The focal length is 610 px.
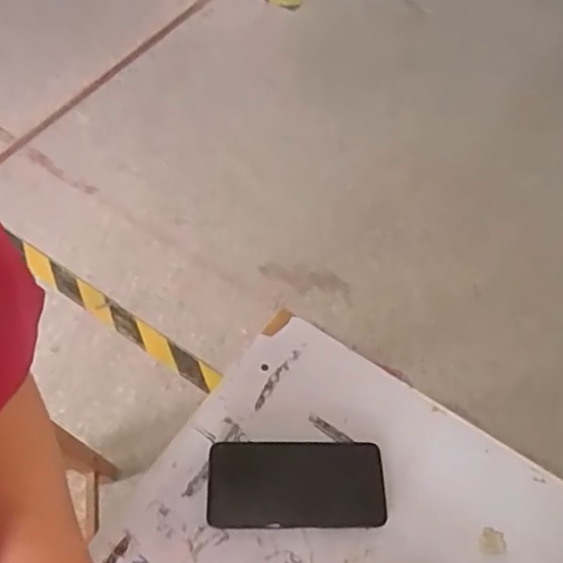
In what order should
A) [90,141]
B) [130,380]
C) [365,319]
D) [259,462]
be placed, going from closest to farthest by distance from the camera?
[259,462] → [130,380] → [365,319] → [90,141]

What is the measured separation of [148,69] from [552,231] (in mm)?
1497

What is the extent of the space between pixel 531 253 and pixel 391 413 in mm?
1665

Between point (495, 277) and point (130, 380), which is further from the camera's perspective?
point (495, 277)

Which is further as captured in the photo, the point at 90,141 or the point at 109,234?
the point at 90,141

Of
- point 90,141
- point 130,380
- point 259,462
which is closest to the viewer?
point 259,462

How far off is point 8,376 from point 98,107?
1835 millimetres

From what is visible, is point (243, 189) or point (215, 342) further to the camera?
point (243, 189)

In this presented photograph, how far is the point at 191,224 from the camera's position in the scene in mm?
1753

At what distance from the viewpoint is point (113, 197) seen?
1.80 m

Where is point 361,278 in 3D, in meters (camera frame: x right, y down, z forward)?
(0.227, -0.010, 1.733)

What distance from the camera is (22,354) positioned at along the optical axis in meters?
0.38

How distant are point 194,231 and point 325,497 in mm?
1248

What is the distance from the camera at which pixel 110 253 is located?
1645 mm

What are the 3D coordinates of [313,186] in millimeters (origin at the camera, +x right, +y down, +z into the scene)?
(111, -330, 2124)

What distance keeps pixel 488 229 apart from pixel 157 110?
4.021ft

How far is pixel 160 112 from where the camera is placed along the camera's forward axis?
6.926 feet

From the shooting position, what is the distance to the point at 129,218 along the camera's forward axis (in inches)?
68.43

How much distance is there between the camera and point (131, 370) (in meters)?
1.47

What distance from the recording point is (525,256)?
2.11 metres

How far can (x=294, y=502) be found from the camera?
1.876 feet

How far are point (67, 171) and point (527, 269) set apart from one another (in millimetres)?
1541

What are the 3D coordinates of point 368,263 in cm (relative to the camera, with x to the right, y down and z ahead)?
(25.3, -5.3, 178.1)
